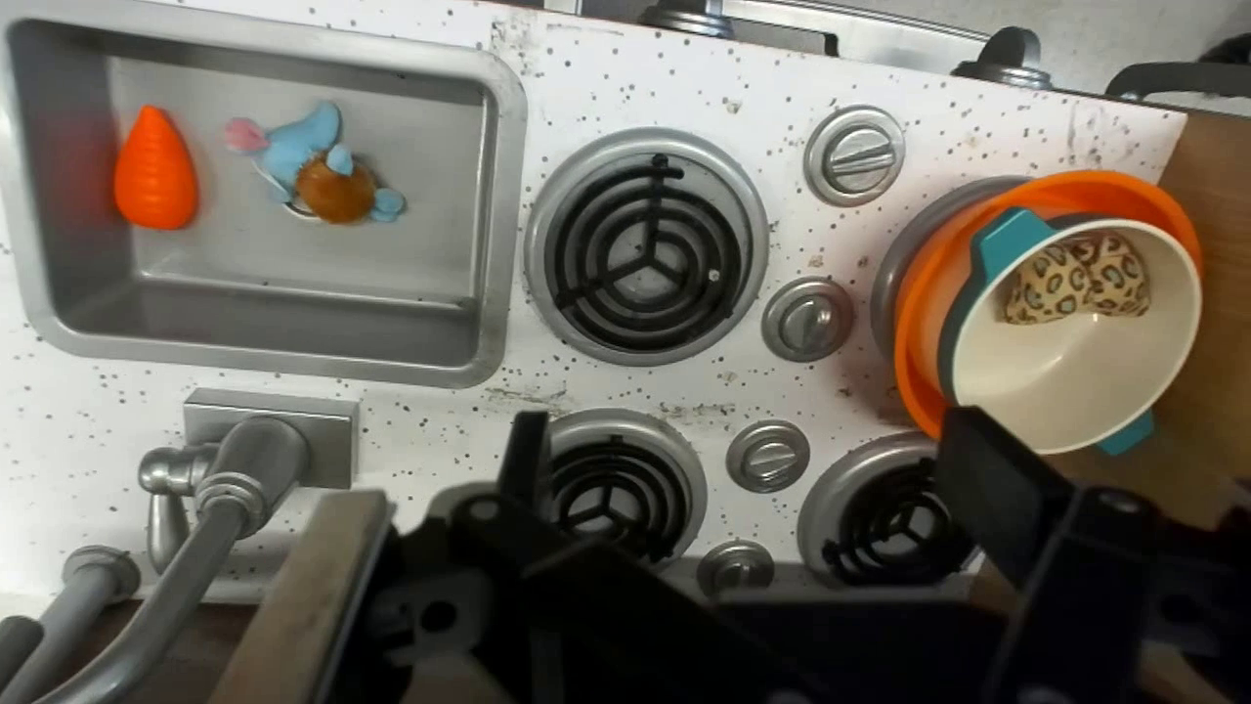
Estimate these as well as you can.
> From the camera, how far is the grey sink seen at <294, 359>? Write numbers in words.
forty-three centimetres
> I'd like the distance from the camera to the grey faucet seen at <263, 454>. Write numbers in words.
forty centimetres
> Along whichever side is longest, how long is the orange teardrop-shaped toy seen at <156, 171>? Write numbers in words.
seven centimetres
